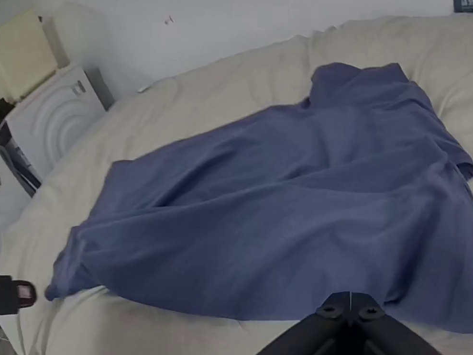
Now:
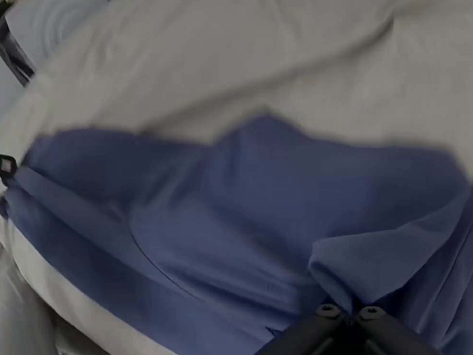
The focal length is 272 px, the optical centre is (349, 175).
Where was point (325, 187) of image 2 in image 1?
hidden
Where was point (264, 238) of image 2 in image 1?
out of view
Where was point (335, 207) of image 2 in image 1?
hidden
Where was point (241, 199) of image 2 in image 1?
out of view
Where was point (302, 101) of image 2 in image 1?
hidden
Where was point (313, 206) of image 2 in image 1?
hidden
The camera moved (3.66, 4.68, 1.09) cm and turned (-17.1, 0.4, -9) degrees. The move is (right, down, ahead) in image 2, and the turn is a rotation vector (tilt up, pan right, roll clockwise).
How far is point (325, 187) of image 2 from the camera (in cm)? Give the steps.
In image 1: hidden, so can't triangulate
Depth by eye ≈ 18.1 cm
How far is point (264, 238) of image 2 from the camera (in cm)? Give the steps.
In image 1: out of view, so can't triangulate
Depth by eye ≈ 16.2 cm
